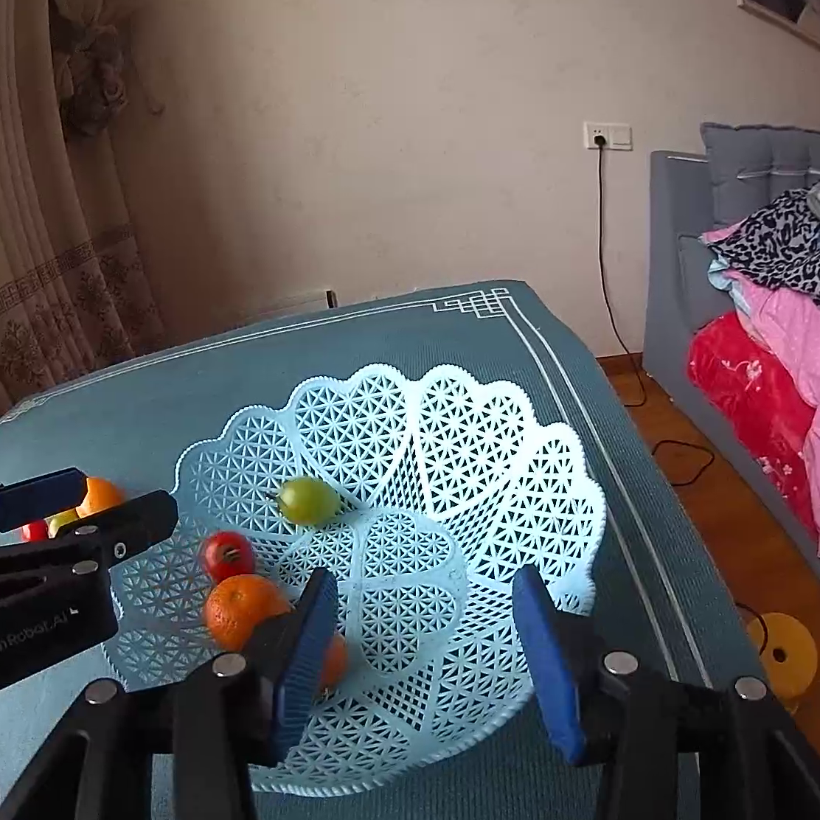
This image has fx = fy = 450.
Prompt: Set the gripper width for the green tomato at 308,500: how wide is it? Measure in millimetres.
Response: 34

Prompt: Of the two, the yellow stool and the red tomato at 228,554, which one is farther back?
Response: yellow stool

Prompt: In three-dimensional space, how far apart are the pale blue lattice basket at 504,395 and the yellow stool at 780,650? Measure in millimetres.
Response: 844

Prompt: Estimate the camera's range to the green tomato at 308,500. Measure in millimetres.
Response: 228

